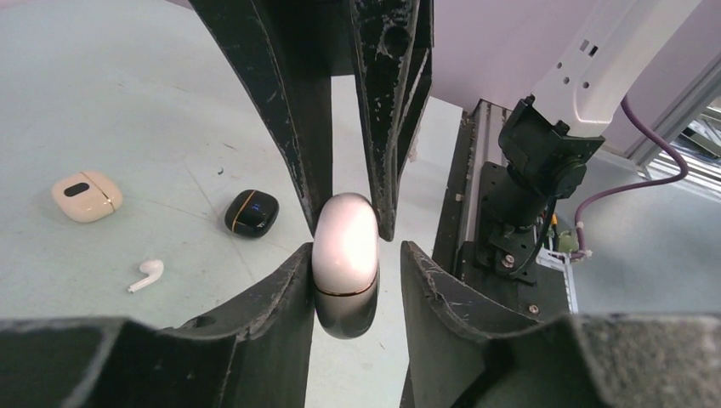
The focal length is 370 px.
whats the distance gripper tips -> the beige case at pixel (x=86, y=193)
29.6 centimetres.
